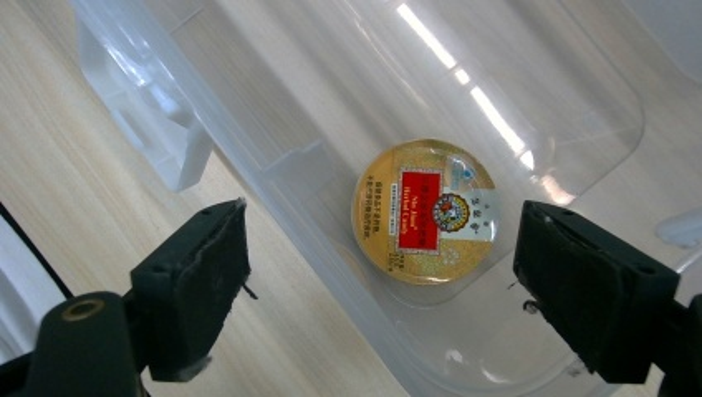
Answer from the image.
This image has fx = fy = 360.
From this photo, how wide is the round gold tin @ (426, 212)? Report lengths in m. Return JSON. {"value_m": 0.068}
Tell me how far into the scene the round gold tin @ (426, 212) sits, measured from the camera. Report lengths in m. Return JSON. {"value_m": 0.171}
